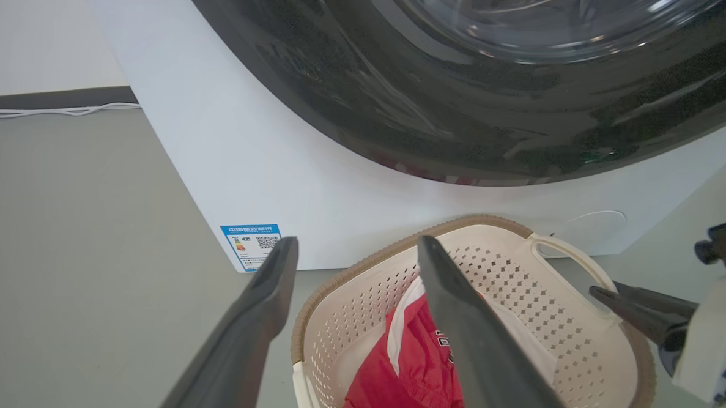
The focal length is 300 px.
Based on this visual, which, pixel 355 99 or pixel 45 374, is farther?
pixel 45 374

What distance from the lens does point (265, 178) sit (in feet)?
1.08

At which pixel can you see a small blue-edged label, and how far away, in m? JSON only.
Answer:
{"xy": [251, 241], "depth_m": 0.419}

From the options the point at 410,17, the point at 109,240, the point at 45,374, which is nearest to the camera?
the point at 410,17

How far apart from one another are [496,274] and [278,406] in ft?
1.07

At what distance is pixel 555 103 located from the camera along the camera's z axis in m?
0.24

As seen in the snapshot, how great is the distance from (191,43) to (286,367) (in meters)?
0.37

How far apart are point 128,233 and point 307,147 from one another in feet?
1.45

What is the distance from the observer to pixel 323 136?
0.29 metres

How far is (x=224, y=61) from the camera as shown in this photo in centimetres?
23.7

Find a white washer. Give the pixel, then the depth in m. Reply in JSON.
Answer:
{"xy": [229, 149], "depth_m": 0.301}

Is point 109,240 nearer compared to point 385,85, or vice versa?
point 385,85

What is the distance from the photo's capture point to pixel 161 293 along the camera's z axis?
452mm

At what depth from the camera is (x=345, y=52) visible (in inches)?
8.47

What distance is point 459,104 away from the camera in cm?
24.1

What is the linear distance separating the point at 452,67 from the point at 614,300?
0.25 metres

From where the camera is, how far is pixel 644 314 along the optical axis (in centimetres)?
23.6

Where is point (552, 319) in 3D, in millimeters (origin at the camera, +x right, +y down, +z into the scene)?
(228, 139, 348)

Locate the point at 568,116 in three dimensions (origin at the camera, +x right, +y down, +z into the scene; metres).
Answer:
(0.168, -0.072, 0.245)
